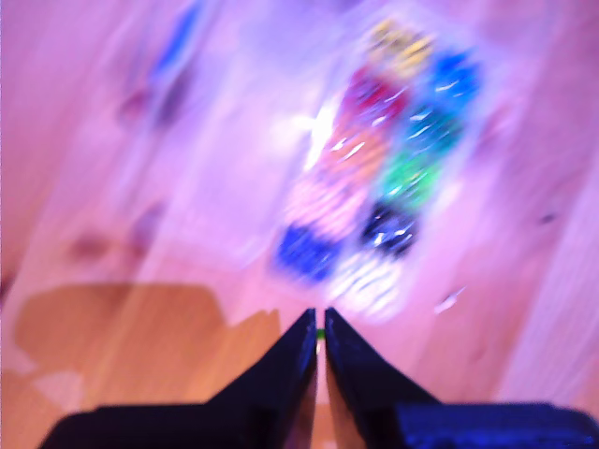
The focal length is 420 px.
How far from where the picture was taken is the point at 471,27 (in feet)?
0.67

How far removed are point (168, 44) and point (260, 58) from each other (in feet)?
0.13

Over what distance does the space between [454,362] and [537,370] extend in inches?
1.80

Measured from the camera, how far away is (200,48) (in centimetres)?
18.8

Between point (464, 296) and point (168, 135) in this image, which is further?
point (464, 296)

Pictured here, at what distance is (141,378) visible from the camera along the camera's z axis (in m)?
0.19

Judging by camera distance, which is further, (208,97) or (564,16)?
(564,16)

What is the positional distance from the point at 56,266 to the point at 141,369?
2.30 inches

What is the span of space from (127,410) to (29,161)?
163 mm

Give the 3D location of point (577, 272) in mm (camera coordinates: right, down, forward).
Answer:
(140, 22, 219)

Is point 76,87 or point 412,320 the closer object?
point 76,87

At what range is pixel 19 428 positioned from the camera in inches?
7.29

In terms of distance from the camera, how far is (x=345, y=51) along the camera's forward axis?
196 millimetres

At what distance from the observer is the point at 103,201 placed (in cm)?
18.6

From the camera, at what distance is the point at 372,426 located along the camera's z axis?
2.70 inches

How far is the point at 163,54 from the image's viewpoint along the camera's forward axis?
0.19 metres

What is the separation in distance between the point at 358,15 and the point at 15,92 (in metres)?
0.15

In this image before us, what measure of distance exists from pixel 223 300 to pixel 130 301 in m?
0.04

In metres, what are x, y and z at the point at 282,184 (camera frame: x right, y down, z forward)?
(-0.011, -0.021, 0.195)

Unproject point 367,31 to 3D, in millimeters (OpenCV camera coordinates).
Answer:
(28, -92, 197)

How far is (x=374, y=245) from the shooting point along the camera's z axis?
20.1 centimetres
